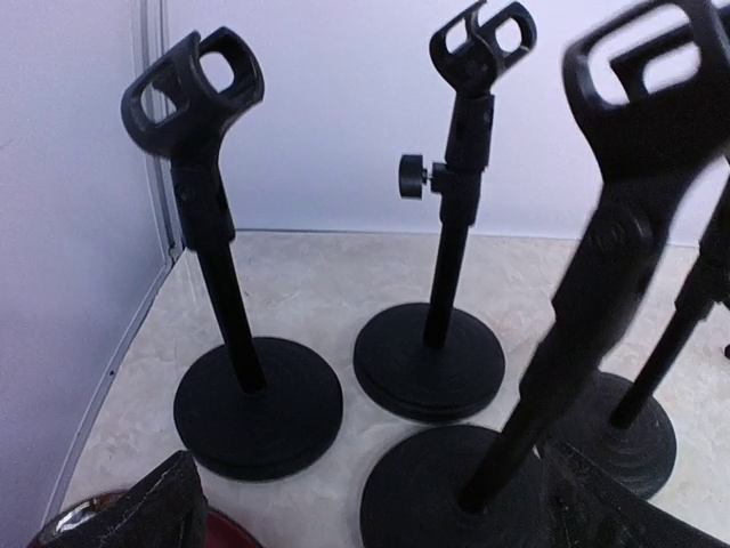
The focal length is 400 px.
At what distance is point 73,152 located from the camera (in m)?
0.254

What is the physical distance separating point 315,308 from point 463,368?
139 millimetres

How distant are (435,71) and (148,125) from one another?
34.9 cm

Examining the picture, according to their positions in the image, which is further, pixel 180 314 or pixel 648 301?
pixel 648 301

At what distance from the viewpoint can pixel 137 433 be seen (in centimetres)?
22.3

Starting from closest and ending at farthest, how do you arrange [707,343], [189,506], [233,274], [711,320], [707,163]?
[707,163], [189,506], [233,274], [707,343], [711,320]

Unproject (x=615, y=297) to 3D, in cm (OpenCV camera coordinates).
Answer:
(6.4, 0.6, 8.9)

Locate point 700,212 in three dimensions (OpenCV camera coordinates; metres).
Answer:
(0.549, -0.101, 0.496)

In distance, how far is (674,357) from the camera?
178mm

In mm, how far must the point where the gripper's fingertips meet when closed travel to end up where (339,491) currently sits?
135

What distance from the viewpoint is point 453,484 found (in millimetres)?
193

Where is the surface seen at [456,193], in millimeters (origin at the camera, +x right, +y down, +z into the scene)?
(49, -44, 210)

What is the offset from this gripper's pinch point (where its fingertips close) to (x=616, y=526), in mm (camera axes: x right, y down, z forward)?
(47, -2, -38)

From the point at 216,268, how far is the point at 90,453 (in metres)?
0.166

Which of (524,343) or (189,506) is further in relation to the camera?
(524,343)

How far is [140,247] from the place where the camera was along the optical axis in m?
0.390

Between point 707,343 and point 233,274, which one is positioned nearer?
point 233,274

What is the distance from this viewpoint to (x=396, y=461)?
20.7cm

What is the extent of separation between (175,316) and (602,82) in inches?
21.05

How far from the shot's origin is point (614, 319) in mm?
93

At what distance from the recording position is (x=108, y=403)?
0.784ft

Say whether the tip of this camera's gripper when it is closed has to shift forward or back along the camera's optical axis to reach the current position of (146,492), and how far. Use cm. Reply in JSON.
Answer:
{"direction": "back", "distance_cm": 2.5}

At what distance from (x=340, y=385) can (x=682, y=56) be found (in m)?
0.587

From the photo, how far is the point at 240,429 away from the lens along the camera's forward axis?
21.6cm

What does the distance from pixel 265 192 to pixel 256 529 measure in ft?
1.225

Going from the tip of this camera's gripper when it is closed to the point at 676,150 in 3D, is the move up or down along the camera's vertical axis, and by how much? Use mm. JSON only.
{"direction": "up", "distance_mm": 78}

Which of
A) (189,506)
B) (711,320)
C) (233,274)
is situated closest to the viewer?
(189,506)
